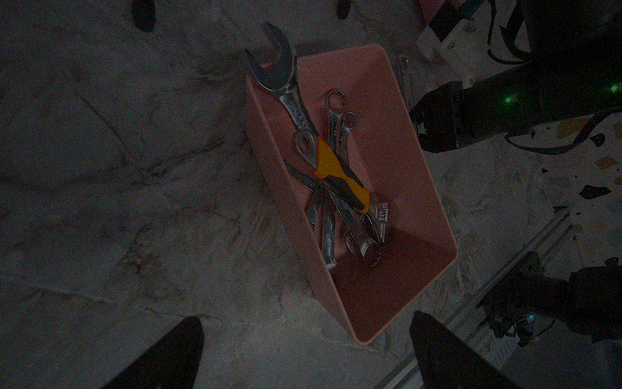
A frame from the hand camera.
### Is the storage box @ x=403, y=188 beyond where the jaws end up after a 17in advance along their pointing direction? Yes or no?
no

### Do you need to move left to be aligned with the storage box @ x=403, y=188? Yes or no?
no

